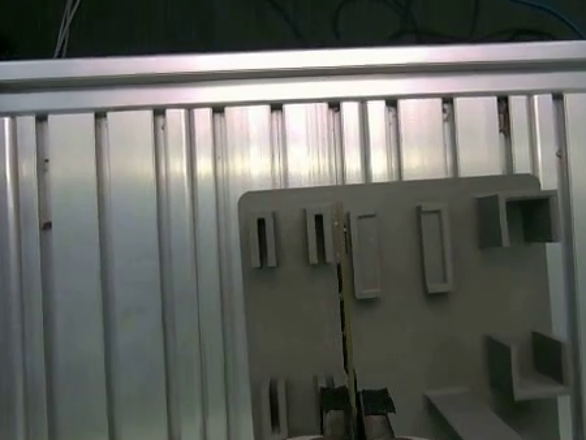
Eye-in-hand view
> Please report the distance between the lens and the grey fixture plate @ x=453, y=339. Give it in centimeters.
~34.1 cm
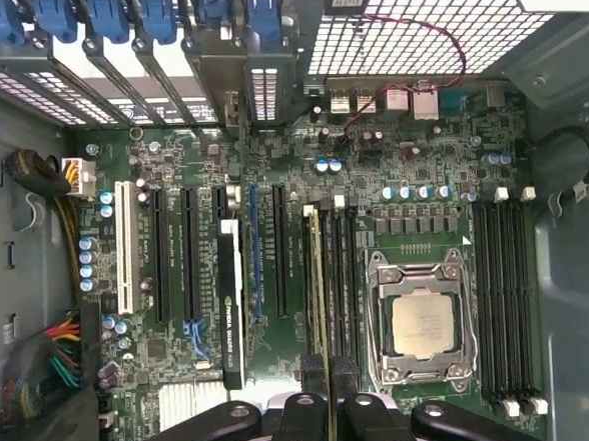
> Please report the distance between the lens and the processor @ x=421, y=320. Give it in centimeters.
~27.2 cm
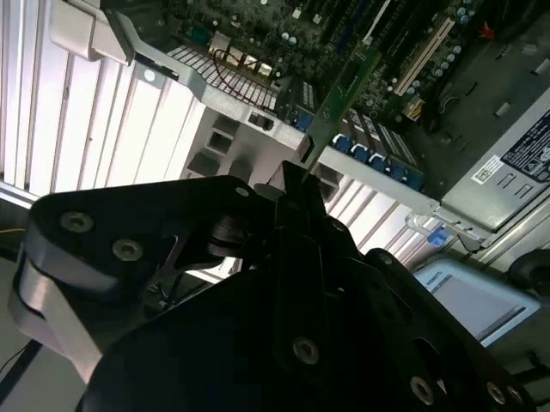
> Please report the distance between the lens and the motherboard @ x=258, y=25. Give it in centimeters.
~36.7 cm
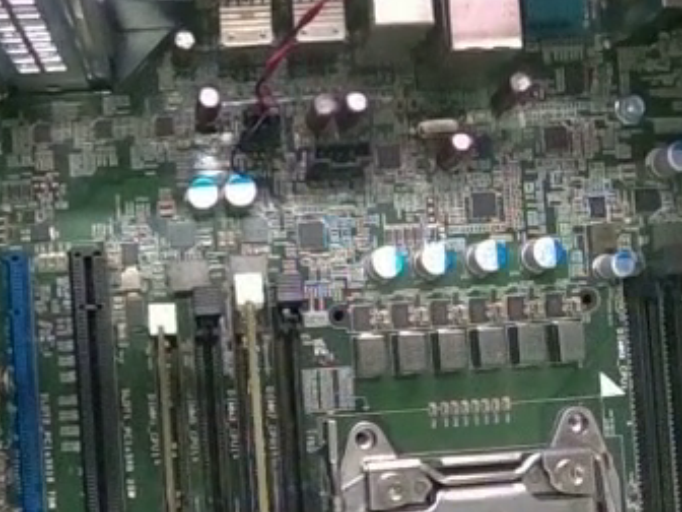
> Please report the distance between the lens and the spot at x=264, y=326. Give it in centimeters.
~20.2 cm
